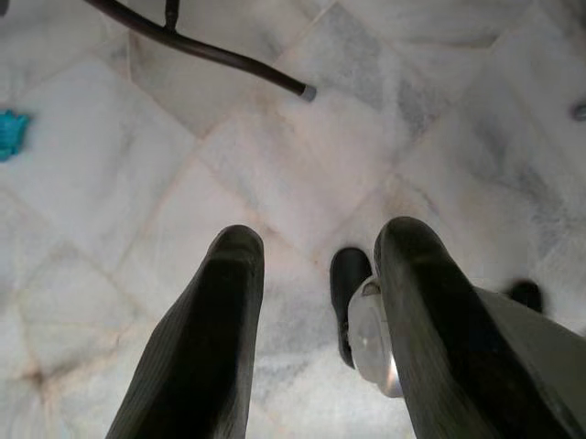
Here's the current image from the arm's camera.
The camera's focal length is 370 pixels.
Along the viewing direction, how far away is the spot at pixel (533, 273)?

61.0 cm, roughly.

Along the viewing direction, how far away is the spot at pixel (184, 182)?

64.7 cm, roughly.

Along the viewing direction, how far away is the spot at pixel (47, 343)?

65.3 cm, roughly.

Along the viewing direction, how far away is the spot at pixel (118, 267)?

65.3 cm, roughly.

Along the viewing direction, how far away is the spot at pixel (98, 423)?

63.5 cm, roughly.

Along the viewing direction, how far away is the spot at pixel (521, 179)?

61.8 cm, roughly.

